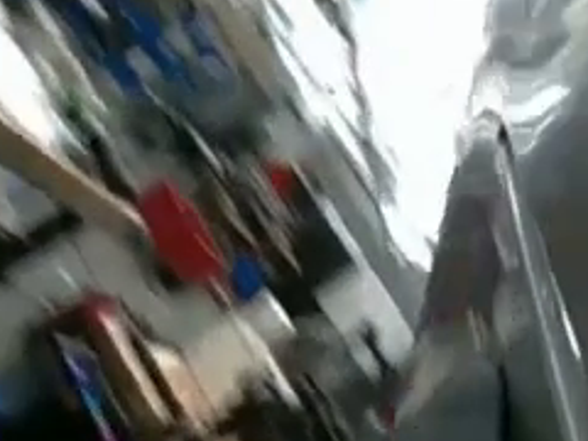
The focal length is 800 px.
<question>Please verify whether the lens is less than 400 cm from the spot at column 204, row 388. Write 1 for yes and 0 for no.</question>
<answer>1</answer>
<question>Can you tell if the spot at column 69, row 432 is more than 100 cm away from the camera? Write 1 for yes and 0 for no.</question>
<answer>1</answer>
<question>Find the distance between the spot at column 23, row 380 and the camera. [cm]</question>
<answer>roughly 255.1 cm</answer>
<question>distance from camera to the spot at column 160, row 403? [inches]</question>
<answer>roughly 84.5 in</answer>
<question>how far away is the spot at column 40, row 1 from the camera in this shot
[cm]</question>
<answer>roughly 215.0 cm</answer>
